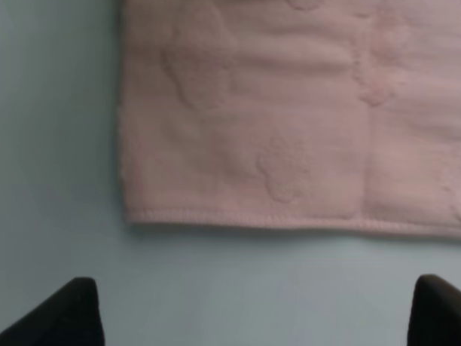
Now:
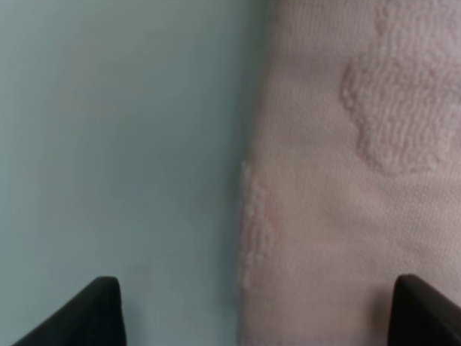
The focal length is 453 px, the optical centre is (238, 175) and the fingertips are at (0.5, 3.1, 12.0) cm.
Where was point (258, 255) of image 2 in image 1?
[128, 157]
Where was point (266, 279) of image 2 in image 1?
[133, 170]
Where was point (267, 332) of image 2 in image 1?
[137, 203]
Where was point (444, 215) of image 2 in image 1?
[229, 131]
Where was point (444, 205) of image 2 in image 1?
[229, 126]
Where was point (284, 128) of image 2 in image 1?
[135, 86]
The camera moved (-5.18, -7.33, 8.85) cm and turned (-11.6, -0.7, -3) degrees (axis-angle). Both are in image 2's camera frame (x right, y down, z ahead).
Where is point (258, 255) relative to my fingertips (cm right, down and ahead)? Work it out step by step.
Match in image 1: (128, 157)
Lens distortion: small
Corrected for the turn = (128, 157) rotated by (11.6, 0.7, 3) degrees = (134, 57)
Disparity in y = 57 - 255 = -198 px
Pixels from centre = 57 - 175 = -118 px
Depth = (focal length * move down - pixels from centre * move ahead) / disparity = (453 * (-7.33) - (-118) * 8.85) / (-198) = (-3320.49 - (-1044.3)) / (-198) = -2276.19 / (-198) = 11.5 cm
Right of the camera = (x - centre x) * depth / focal length = (258 - 238) * 11.5 / 453 = 0.5 cm
Down from the camera = (y - centre y) * depth / focal length = (255 - 175) * 11.5 / 453 = 2.0 cm
Offset = (right, down, depth) - fingertips = (0.5, 2.0, 11.5) - (0.5, 3.1, 12.0) = (0.0, -1.1, -0.5) cm
Between the fingers? maybe
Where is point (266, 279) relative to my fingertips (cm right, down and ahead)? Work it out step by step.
Match in image 1: (133, 170)
Lens distortion: small
Corrected for the turn = (133, 170) rotated by (11.6, 0.7, 3) degrees = (139, 71)
Disparity in y = 71 - 279 = -208 px
Pixels from centre = 71 - 175 = -104 px
Depth = (focal length * move down - pixels from centre * move ahead) / disparity = (453 * (-7.33) - (-104) * 8.85) / (-208) = (-3320.49 - (-920.4)) / (-208) = -2400.09 / (-208) = 11.5 cm
Right of the camera = (x - centre x) * depth / focal length = (266 - 238) * 11.5 / 453 = 0.7 cm
Down from the camera = (y - centre y) * depth / focal length = (279 - 175) * 11.5 / 453 = 2.6 cm
Offset = (right, down, depth) - fingertips = (0.7, 2.6, 11.5) - (0.5, 3.1, 12.0) = (0.2, -0.5, -0.5) cm
Between the fingers? yes
